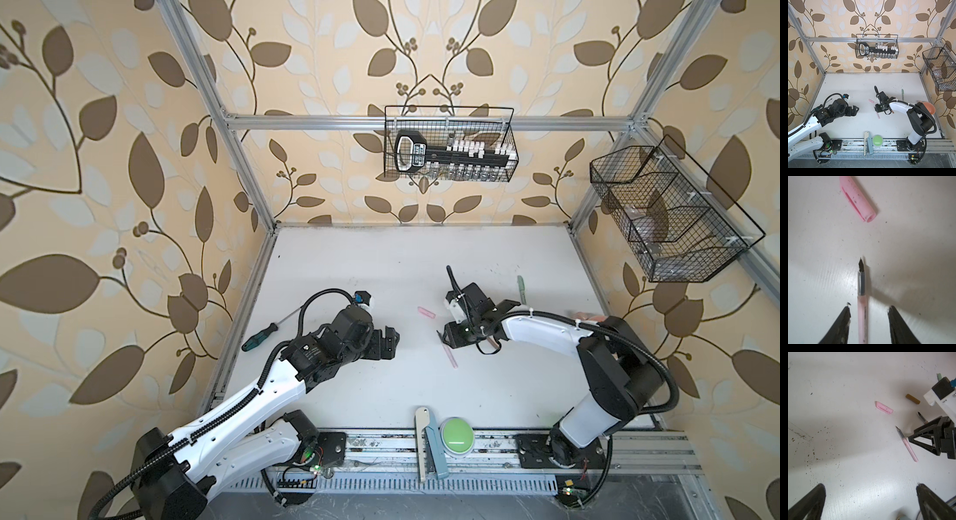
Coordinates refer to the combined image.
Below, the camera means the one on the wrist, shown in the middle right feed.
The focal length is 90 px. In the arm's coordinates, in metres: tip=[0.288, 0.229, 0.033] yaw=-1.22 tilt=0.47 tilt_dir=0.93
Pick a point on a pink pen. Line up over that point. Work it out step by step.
Pink pen: pixel (862, 314)
Going straight down, the gripper lands at: (873, 299)
Offset right in the picture: about -0.014 m
Offset up in the picture: about -0.021 m
Picture right, in the arm's axes = (cos(yaw), sin(yaw)) = (cos(-1.22), sin(-1.22)) = (0.344, -0.939)
Picture up, in the arm's axes = (-sin(yaw), cos(yaw)) = (0.939, 0.344)
Move = offset right * picture right + offset up * picture up = -0.014 * (0.344, -0.939) + (-0.021) * (0.939, 0.344) = (-0.025, 0.006) m
New position = tip + move = (0.288, 0.229) + (-0.025, 0.006) = (0.263, 0.235) m
Distance to move = sqrt((-0.025)^2 + 0.006^2) = 0.026 m
Already lined up (within 0.02 m)? 0.026 >= 0.02, so no
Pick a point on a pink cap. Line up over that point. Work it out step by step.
Pink cap: pixel (859, 199)
Going straight down, the gripper lands at: (873, 299)
Offset right in the picture: about -0.012 m
Offset up in the picture: about 0.107 m
Picture right, in the arm's axes = (cos(yaw), sin(yaw)) = (cos(-1.22), sin(-1.22)) = (0.344, -0.939)
Picture up, in the arm's axes = (-sin(yaw), cos(yaw)) = (0.939, 0.344)
Move = offset right * picture right + offset up * picture up = -0.012 * (0.344, -0.939) + 0.107 * (0.939, 0.344) = (0.096, 0.048) m
New position = tip + move = (0.288, 0.229) + (0.096, 0.048) = (0.384, 0.277) m
Distance to move = sqrt(0.096^2 + 0.048^2) = 0.107 m
Already lined up (within 0.02 m)? 0.107 >= 0.02, so no
